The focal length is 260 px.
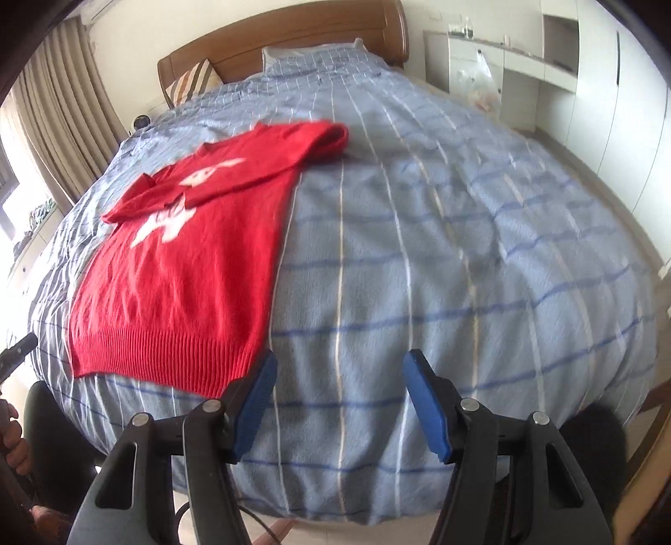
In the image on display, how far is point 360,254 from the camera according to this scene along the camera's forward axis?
0.199 metres

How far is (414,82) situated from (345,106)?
36.7 cm

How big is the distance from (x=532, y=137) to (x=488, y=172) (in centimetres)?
233.6

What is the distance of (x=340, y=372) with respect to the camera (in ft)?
0.532

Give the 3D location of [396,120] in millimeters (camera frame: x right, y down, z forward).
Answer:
(96, -285, 363)

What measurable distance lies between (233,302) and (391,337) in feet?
0.379

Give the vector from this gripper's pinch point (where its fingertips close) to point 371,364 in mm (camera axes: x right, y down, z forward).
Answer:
(20, 11, 30)

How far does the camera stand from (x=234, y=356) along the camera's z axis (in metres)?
0.170

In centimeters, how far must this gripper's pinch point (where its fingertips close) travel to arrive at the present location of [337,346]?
3.9

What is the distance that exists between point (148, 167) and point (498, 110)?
1.885 m

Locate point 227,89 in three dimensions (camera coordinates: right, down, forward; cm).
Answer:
(-61.6, -109.5, 100.5)

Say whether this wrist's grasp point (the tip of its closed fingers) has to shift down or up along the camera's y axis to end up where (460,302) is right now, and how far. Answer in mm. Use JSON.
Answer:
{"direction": "up", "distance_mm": 27}

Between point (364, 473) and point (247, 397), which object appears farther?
point (364, 473)

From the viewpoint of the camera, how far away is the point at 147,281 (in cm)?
21.0

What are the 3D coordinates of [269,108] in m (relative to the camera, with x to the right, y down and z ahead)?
(-0.205, -0.527, 0.600)

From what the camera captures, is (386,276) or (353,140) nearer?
(386,276)

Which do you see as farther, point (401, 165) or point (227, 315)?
point (401, 165)

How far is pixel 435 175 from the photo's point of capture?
257mm

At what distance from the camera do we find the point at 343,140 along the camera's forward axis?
0.275m

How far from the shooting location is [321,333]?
0.173 meters

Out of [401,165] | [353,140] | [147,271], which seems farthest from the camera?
[353,140]

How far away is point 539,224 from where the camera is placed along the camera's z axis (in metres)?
0.181

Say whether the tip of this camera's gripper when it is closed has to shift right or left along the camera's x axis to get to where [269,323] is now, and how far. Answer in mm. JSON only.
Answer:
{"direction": "left", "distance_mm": 51}

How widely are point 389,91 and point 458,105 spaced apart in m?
0.238

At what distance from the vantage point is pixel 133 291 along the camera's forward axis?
207 mm

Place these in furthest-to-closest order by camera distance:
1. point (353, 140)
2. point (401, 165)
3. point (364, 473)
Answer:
point (353, 140), point (401, 165), point (364, 473)

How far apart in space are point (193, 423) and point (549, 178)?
15.43 inches
